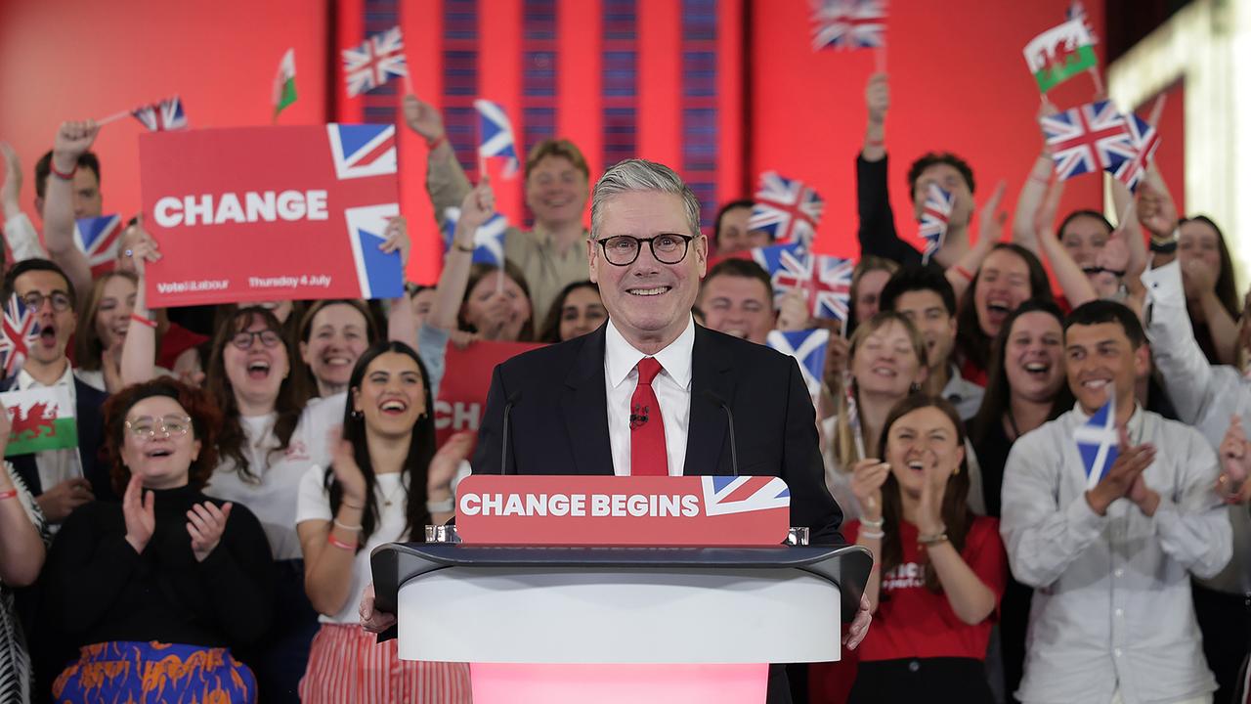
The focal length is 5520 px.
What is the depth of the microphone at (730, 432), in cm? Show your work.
Edges: (710, 390), (735, 476)
True size across the view ≈ 10.6 cm
Size in the image = √((735 − 710)² + (476 − 390)²) = 90 px
Distance from the camera = focal length × true size ÷ size in the image = 5520 × 10.6 ÷ 90 = 650.1 cm
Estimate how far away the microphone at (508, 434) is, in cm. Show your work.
Edges: (511, 396), (503, 474)
True size across the view ≈ 9.4 cm
Size in the image = √((511 − 503)² + (474 − 396)²) = 78 px
Distance from the camera = focal length × true size ÷ size in the image = 5520 × 9.4 ÷ 78 = 665.2 cm
